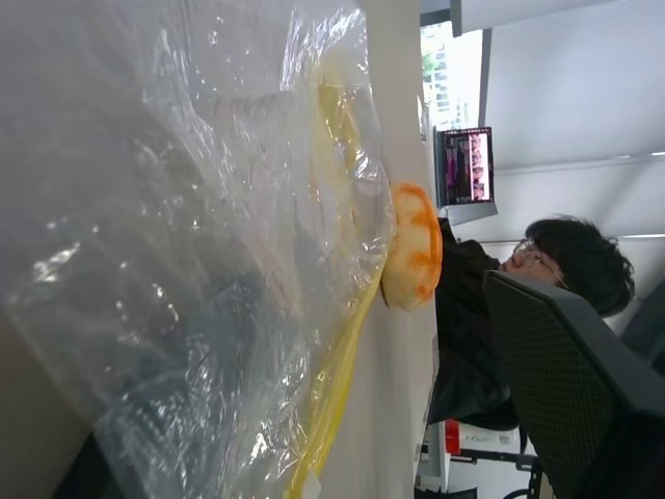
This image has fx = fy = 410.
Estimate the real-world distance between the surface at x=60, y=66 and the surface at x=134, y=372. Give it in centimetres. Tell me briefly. Straight-line distance, the surface at x=60, y=66 to the surface at x=134, y=372: 5.2 centimetres.
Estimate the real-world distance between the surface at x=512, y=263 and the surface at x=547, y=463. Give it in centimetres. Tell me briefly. Straight-line distance, the surface at x=512, y=263 to the surface at x=547, y=463: 103.0 centimetres.
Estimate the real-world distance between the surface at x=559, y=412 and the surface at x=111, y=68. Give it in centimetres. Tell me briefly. Straight-line distance, the surface at x=559, y=412 to the surface at x=111, y=68: 10.0 centimetres.
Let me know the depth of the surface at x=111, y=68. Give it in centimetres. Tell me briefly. Measured from the camera, the surface at x=111, y=68 is 7.3 centimetres away.
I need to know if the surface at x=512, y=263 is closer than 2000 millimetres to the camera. Yes.
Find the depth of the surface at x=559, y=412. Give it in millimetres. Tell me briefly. The distance between the lens and the surface at x=559, y=412 is 70 millimetres.
